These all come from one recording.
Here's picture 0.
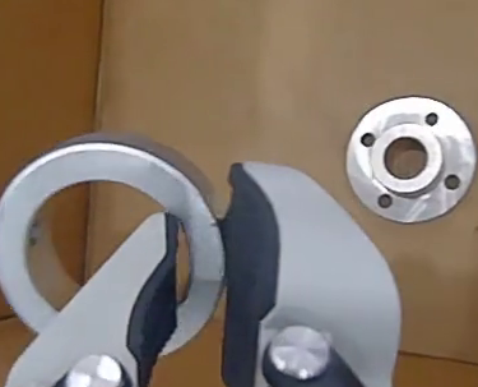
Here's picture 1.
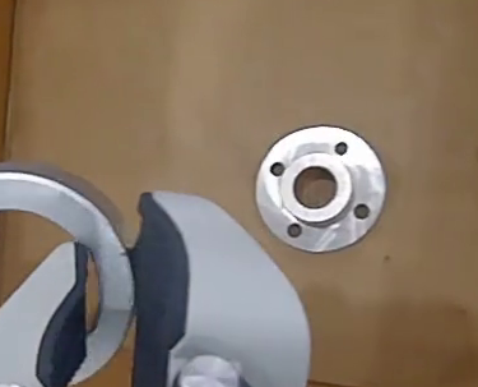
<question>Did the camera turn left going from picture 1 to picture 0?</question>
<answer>yes</answer>
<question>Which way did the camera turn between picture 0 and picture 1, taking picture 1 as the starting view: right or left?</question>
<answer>left</answer>
